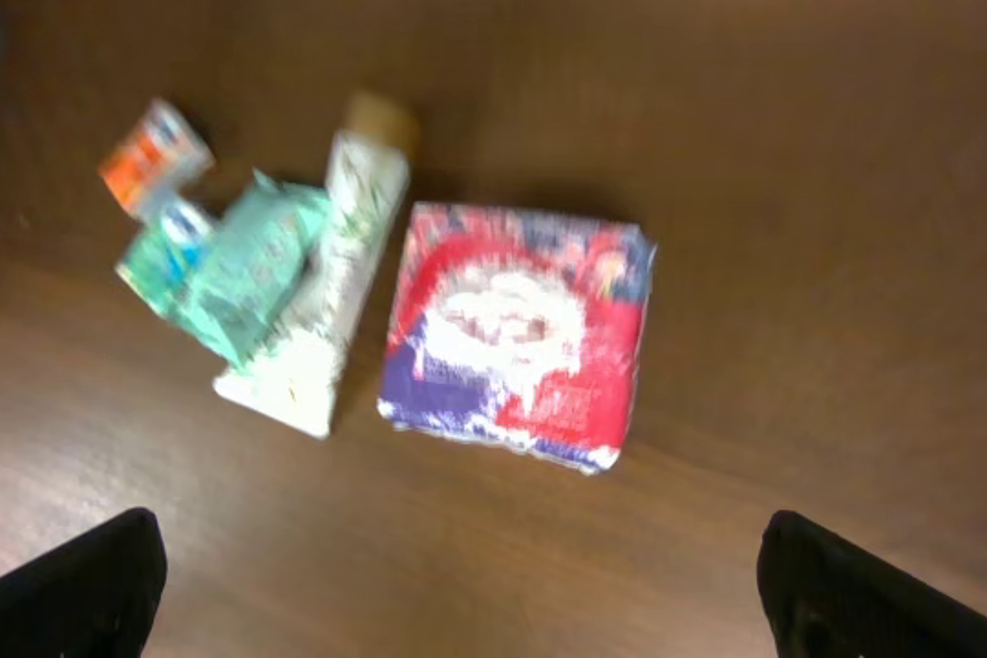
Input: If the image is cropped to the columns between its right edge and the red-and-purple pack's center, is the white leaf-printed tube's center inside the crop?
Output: No
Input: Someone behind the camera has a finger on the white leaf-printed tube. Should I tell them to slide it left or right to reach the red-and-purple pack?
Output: Right
